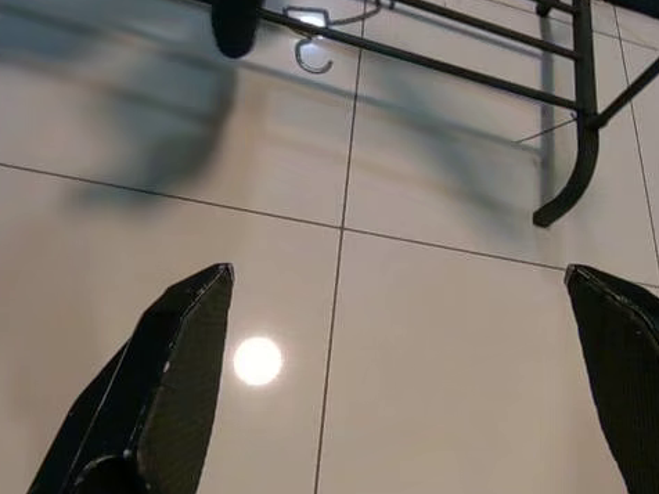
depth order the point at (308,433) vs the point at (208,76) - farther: point at (208,76)
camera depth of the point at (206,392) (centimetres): 10
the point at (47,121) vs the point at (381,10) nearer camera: point at (47,121)
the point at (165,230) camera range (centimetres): 80
